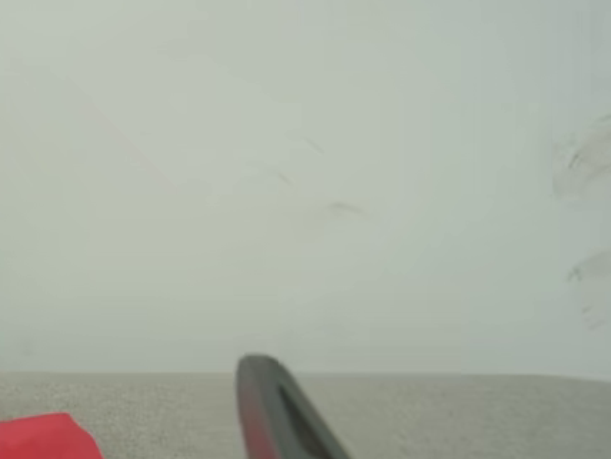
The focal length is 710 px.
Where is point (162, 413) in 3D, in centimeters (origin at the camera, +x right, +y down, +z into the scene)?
(-7.9, 10.5, 39.2)

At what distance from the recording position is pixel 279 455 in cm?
8.6

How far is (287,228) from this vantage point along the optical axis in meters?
0.60

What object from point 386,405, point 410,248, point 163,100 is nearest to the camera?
point 386,405

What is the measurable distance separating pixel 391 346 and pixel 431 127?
18.5 centimetres

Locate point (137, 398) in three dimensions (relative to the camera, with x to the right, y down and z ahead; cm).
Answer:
(-9.9, 10.2, 41.4)

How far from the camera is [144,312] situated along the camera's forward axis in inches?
23.64

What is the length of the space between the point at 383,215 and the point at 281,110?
4.74 inches

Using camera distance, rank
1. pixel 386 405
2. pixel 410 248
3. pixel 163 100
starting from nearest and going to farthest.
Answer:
pixel 386 405
pixel 163 100
pixel 410 248

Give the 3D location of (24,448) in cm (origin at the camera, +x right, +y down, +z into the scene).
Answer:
(-11.6, 9.2, 27.2)

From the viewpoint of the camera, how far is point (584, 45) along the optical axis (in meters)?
0.61

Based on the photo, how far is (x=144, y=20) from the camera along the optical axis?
0.54 meters

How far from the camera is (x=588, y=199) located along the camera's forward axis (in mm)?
644

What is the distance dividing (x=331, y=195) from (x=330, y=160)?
0.03 m

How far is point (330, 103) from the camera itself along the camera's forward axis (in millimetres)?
586

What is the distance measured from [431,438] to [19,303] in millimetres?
363

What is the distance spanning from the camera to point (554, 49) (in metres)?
0.61

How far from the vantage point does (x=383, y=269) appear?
630 mm

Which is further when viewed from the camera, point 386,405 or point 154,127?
point 154,127

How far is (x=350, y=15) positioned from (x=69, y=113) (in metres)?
0.22

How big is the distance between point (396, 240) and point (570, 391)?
0.18 meters

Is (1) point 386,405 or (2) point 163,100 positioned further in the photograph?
(2) point 163,100
